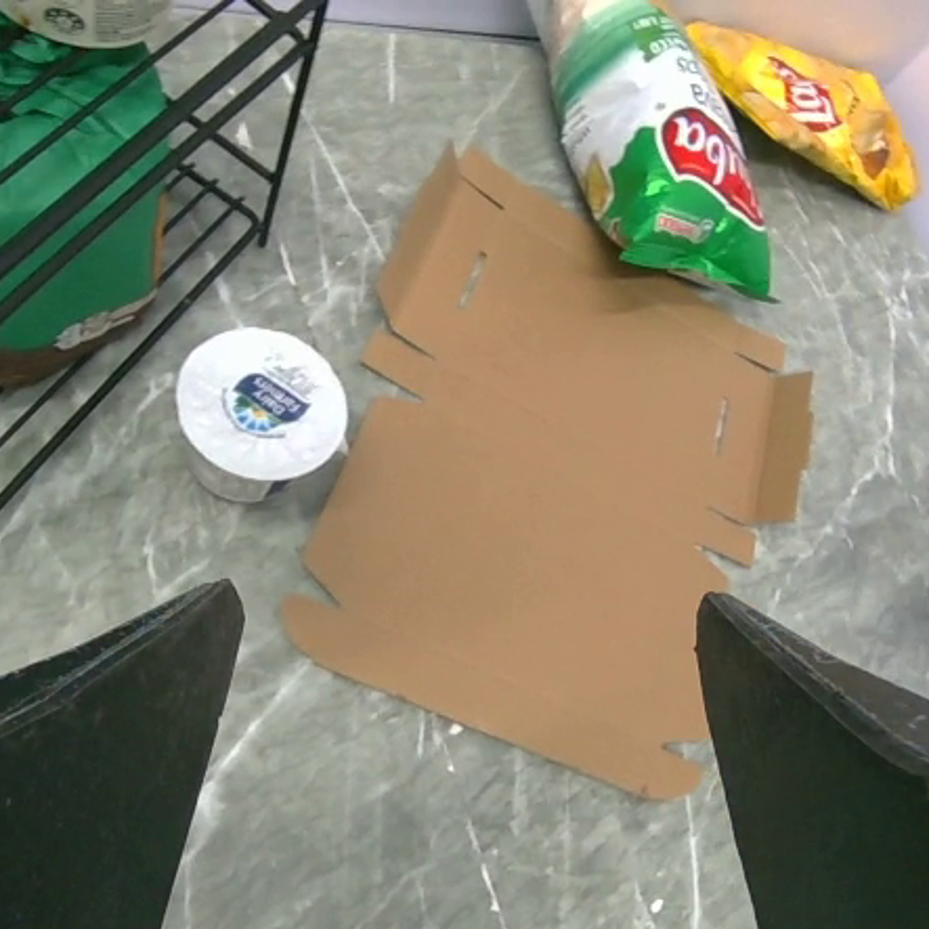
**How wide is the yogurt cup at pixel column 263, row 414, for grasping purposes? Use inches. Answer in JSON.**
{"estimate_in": 2.9}

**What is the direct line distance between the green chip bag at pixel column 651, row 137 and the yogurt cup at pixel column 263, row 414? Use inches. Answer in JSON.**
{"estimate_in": 11.7}

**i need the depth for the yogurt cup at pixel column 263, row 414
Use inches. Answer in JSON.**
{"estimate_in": 14.1}

